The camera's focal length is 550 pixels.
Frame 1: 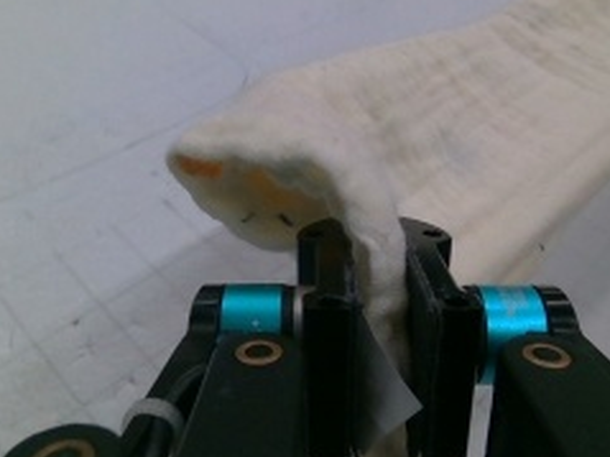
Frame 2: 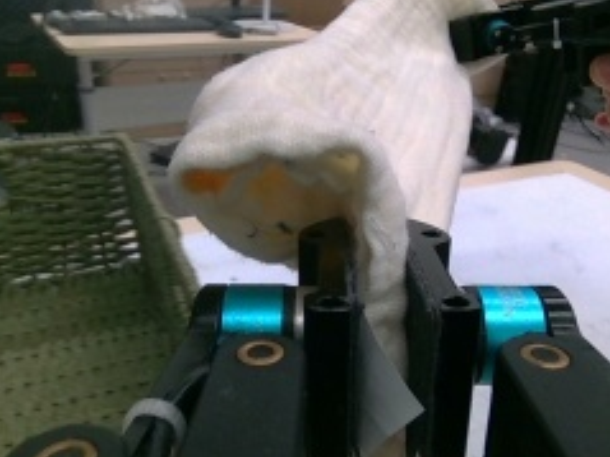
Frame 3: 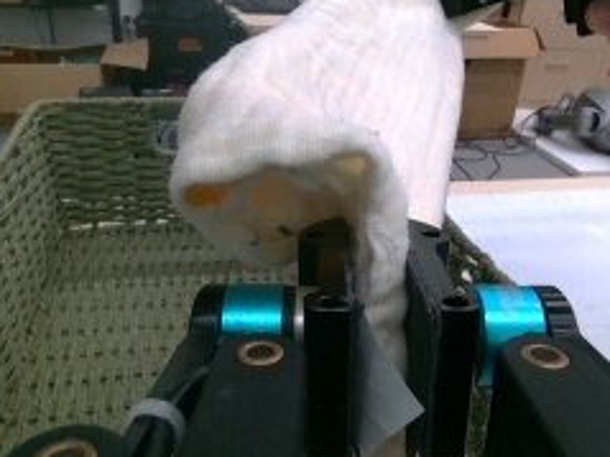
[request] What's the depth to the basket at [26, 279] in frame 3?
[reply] 0.352 m
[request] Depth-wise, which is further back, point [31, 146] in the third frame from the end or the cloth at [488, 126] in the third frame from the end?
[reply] point [31, 146] in the third frame from the end
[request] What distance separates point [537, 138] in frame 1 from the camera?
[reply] 0.169 m
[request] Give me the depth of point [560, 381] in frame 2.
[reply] 0.065 m
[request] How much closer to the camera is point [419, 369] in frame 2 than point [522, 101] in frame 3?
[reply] 2.912 m
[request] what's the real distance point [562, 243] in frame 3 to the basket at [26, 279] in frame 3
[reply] 0.460 m
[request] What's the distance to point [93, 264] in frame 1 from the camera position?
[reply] 0.169 m
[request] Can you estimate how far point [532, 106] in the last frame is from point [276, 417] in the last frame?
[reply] 3.298 m
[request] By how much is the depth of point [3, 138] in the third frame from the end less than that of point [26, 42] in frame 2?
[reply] 2.235 m
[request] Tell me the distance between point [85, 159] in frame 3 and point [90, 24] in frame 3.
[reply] 2.805 m
